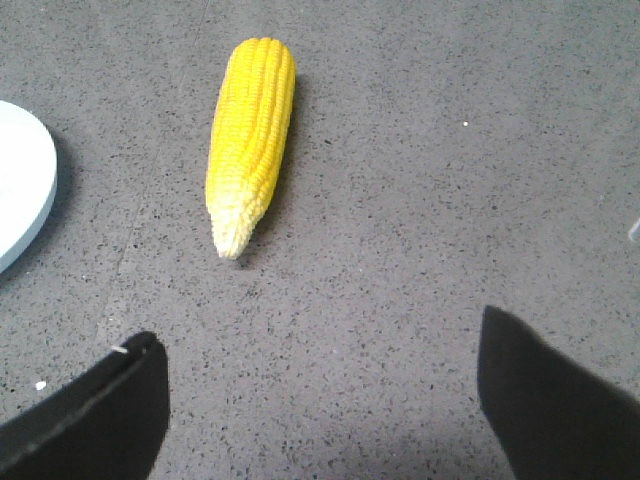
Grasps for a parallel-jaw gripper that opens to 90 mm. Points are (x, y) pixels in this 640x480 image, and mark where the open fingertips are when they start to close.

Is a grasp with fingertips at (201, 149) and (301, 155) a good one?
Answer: Yes

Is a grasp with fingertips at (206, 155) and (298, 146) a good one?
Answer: Yes

